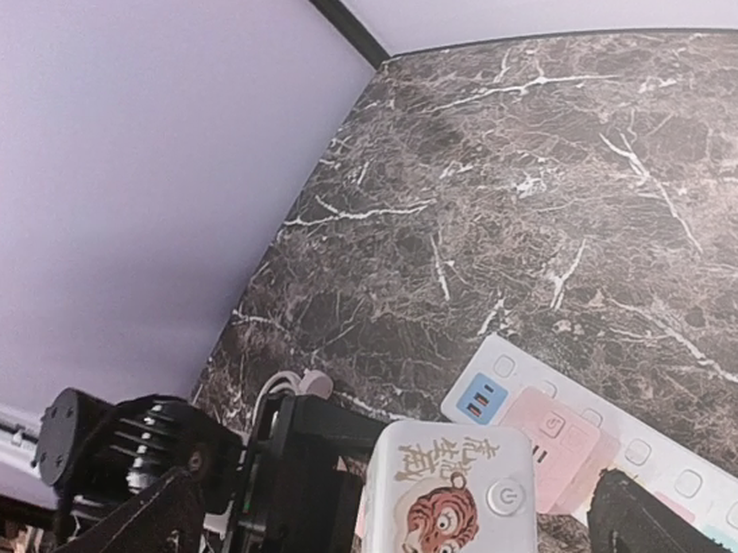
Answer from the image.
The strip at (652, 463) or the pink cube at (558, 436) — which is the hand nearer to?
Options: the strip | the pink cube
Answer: the pink cube
